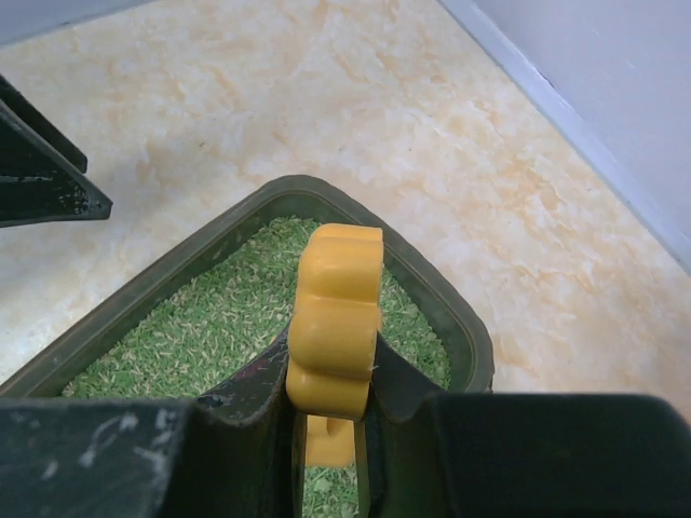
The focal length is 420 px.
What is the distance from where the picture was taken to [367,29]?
0.54 metres

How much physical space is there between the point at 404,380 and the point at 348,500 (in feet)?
0.94

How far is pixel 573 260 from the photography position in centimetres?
46.3

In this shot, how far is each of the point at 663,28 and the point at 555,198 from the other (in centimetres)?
18.7

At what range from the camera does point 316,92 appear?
493mm

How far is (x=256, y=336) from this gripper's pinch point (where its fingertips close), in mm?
226

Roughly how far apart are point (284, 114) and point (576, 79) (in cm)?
35.7

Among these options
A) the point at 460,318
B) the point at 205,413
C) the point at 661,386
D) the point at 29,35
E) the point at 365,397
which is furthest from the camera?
the point at 29,35

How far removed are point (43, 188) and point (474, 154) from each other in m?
0.43

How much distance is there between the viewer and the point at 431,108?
510mm

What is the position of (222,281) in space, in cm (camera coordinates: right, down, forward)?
(-10.8, 1.6, 37.3)

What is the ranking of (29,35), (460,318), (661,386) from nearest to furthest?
(460,318) < (661,386) < (29,35)

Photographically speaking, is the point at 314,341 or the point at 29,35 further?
the point at 29,35

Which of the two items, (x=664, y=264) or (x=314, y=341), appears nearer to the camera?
(x=314, y=341)

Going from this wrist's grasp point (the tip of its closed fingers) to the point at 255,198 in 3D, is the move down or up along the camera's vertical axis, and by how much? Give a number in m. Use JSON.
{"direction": "up", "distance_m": 0.068}

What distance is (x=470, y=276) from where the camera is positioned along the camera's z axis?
1.435 feet

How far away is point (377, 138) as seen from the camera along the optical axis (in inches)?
19.00

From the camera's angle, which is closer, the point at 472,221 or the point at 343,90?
the point at 472,221

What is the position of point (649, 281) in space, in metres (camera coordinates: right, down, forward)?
(0.341, 0.021, 0.468)

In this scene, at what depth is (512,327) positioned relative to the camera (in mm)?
424

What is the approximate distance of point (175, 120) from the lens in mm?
452

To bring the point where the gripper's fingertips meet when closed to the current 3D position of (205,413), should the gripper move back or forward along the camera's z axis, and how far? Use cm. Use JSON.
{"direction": "back", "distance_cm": 11.4}

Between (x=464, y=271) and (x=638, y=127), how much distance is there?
271mm

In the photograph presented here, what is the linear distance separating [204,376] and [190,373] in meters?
0.01

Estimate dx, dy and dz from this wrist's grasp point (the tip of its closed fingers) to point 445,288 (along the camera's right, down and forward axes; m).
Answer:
(0.075, -0.002, 0.152)

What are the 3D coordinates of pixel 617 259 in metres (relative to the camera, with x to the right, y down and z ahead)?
(0.306, -0.003, 0.472)

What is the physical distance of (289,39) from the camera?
517mm
